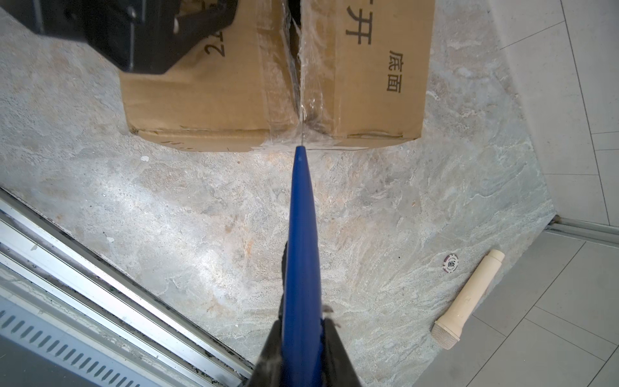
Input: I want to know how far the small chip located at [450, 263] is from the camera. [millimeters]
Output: 473
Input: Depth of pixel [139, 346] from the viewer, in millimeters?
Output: 320
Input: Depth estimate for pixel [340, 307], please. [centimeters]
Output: 41.2
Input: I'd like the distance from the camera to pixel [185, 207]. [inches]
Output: 12.1
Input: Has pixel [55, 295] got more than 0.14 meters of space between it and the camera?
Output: yep
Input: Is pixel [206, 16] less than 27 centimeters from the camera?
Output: yep
